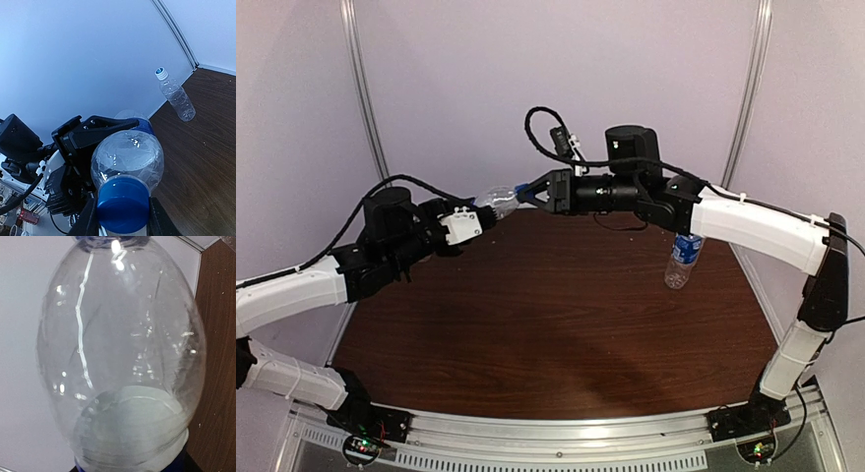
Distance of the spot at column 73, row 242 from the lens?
53.6 centimeters
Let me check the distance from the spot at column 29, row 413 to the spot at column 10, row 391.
9.8 centimeters
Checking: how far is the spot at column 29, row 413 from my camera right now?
47.7 centimeters
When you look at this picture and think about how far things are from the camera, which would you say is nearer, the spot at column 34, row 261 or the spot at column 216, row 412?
the spot at column 216, row 412
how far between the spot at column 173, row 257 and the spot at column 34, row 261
57.6 centimeters
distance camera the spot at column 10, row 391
46.6 centimeters
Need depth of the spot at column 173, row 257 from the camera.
62.4 centimeters
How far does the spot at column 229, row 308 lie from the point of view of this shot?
39.3 centimeters
